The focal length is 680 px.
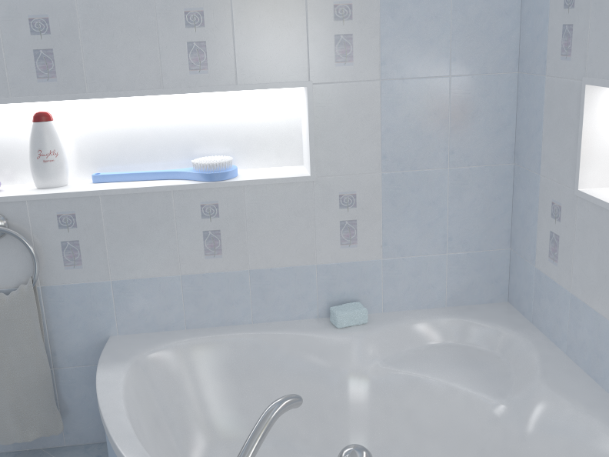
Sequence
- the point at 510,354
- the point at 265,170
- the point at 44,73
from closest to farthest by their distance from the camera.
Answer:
the point at 44,73 → the point at 510,354 → the point at 265,170

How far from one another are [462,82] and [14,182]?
1.69 meters

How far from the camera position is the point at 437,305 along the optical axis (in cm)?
268

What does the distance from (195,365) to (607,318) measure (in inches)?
54.6

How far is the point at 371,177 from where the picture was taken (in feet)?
8.21

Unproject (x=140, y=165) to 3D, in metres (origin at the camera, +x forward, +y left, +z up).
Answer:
(2.57, 0.62, 0.24)

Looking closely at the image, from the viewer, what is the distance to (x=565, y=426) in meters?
1.96

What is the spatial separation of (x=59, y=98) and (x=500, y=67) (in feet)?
5.06

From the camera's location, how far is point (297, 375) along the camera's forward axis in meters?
2.48

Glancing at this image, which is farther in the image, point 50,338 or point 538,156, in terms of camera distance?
point 50,338

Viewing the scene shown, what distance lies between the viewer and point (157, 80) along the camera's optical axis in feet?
7.57

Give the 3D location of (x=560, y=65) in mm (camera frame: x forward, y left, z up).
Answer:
(2157, -805, 513)

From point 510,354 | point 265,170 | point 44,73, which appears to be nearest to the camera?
point 44,73

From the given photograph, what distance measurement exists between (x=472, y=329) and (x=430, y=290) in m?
0.22

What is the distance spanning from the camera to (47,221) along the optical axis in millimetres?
2393

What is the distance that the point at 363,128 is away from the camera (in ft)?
8.03

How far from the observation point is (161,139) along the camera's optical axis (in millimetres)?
2556

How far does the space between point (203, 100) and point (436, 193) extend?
3.07ft

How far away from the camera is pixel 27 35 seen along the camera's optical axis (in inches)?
87.3

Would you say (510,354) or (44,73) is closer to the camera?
(44,73)

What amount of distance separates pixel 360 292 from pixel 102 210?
39.6 inches

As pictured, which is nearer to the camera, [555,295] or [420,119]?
[555,295]

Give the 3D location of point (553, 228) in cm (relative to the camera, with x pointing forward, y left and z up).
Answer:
(229, -83, 0)
